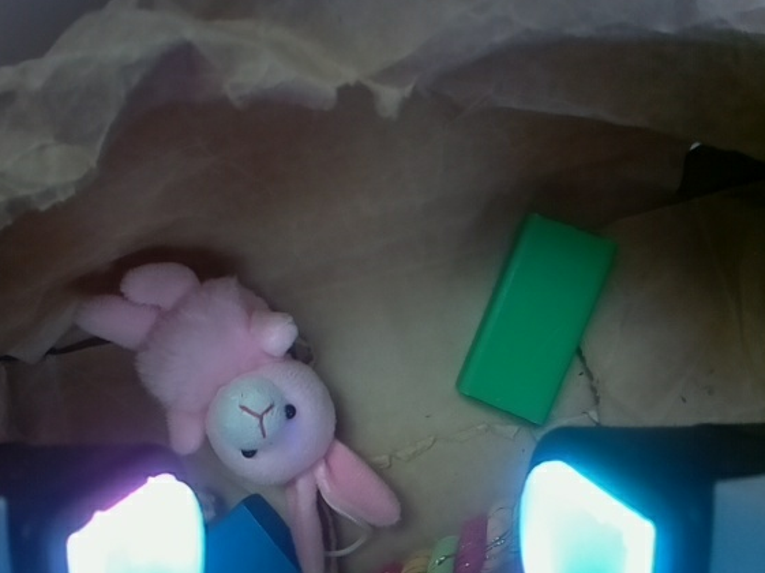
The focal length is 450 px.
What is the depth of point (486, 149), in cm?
13.0
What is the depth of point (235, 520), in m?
0.134
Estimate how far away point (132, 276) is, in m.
0.124
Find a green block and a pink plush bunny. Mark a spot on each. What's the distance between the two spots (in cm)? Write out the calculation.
Green block: at (539, 314), depth ≈ 13.4 cm
Pink plush bunny: at (246, 385), depth ≈ 11.7 cm
Difference across the image ≈ 8.6 cm
Depth difference = 13.4 - 11.7 = 1.7 cm
Straight-line distance = √(difference across the image² + depth difference²) = √(8.6² + 1.7²) = 8.8 cm
